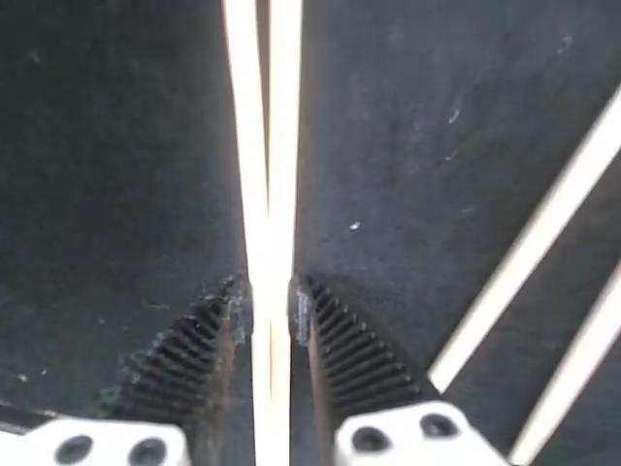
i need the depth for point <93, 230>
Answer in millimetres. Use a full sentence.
Point <93, 230> has a depth from the camera of 120 millimetres.
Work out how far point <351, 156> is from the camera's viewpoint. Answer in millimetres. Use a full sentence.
Relative to the camera, point <351, 156> sits at a depth of 110 millimetres.
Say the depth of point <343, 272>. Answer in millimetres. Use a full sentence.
Point <343, 272> lies at roughly 126 millimetres from the camera.
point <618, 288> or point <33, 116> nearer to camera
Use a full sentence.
Comparing how far point <618, 288> and point <33, 116> are from the camera, the nearer is point <33, 116>.
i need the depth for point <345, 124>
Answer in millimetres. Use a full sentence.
Point <345, 124> is at a depth of 106 millimetres.
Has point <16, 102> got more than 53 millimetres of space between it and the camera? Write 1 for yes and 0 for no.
1
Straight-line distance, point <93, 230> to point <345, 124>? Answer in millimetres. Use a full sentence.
Going straight from point <93, 230> to point <345, 124> covers 73 millimetres.
